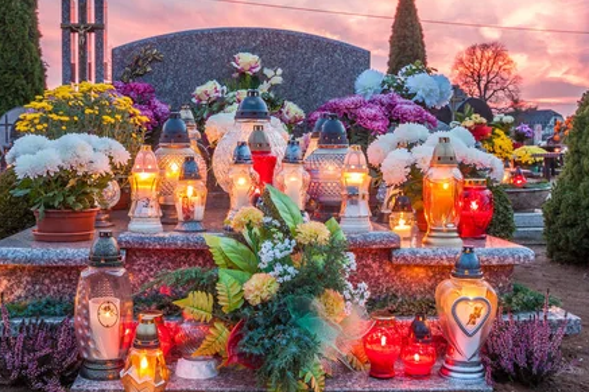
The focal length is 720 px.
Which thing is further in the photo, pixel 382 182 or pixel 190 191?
pixel 382 182

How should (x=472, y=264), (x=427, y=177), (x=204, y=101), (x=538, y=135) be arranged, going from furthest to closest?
(x=538, y=135) > (x=204, y=101) > (x=427, y=177) > (x=472, y=264)

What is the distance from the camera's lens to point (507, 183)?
11.9 m

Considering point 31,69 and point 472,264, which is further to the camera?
point 31,69

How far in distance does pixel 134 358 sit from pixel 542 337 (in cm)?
198

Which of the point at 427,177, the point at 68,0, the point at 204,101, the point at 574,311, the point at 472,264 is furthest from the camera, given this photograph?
the point at 68,0

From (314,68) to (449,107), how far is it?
16.8 ft

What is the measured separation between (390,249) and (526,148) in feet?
53.3

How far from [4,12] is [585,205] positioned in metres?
16.7

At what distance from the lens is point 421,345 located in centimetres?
350

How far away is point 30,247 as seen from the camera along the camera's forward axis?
3.91 m

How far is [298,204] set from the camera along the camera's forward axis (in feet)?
14.0

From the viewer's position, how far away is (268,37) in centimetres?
769

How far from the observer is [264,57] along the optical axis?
7702mm

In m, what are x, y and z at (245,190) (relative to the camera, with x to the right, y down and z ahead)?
(-0.28, -0.03, 4.09)

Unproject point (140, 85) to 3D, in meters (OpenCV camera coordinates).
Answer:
(-1.49, -1.07, 6.93)

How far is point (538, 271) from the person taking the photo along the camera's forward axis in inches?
266

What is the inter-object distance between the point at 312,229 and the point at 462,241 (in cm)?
130

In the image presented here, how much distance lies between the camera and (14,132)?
15.7m

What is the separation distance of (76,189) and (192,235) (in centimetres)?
74

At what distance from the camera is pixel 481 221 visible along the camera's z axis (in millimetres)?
4396

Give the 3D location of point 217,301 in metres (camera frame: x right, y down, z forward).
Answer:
(-0.37, 0.51, 3.46)

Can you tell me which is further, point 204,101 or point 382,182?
point 204,101
